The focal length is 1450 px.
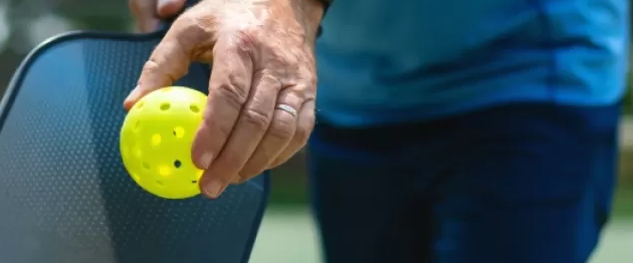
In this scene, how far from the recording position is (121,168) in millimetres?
2004

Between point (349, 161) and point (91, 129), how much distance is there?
822 millimetres

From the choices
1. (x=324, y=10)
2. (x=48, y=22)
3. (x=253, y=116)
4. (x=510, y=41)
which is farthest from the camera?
(x=48, y=22)

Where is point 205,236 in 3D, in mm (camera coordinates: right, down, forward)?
(-156, 147, 2032)

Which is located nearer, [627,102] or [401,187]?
[401,187]

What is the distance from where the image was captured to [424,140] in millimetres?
2584

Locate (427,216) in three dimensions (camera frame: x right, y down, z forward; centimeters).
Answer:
(20, 15, 265)

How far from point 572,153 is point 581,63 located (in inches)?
6.3

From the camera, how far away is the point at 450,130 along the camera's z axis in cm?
254

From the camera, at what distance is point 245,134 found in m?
1.55

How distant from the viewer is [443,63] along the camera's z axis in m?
2.54

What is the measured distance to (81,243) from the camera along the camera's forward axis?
1.93 m

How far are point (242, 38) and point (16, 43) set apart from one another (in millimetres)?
17381

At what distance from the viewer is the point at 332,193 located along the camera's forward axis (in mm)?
2794

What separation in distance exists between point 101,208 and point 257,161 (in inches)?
17.8

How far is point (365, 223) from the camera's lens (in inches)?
107

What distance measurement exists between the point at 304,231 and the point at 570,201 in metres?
11.4

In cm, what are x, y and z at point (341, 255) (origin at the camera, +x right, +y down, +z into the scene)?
(5, 24, 278)

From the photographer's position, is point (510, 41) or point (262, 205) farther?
point (510, 41)

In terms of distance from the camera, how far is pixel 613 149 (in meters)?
2.64

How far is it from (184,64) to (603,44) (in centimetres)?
114

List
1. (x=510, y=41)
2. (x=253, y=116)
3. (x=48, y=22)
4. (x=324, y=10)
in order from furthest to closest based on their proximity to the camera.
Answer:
1. (x=48, y=22)
2. (x=510, y=41)
3. (x=324, y=10)
4. (x=253, y=116)

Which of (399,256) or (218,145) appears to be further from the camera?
(399,256)
